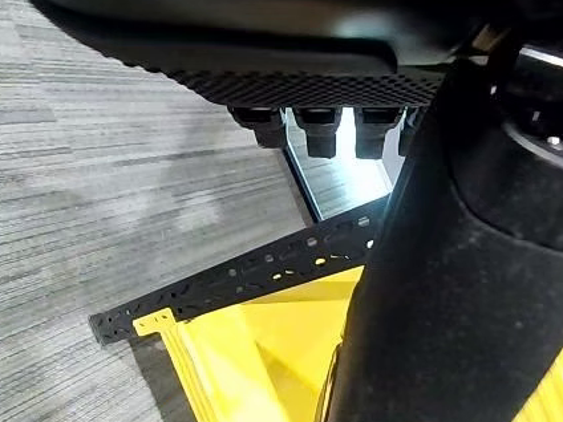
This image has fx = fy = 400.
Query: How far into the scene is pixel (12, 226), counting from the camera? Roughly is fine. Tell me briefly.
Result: It's roughly 63 centimetres from the lens.
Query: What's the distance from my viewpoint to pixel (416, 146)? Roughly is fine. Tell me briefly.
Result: 7 centimetres from the camera.
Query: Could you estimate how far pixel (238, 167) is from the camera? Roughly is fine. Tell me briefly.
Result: Maybe 91 centimetres.
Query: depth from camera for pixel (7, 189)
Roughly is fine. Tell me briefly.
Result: Pixel (7, 189) sits about 63 centimetres away.
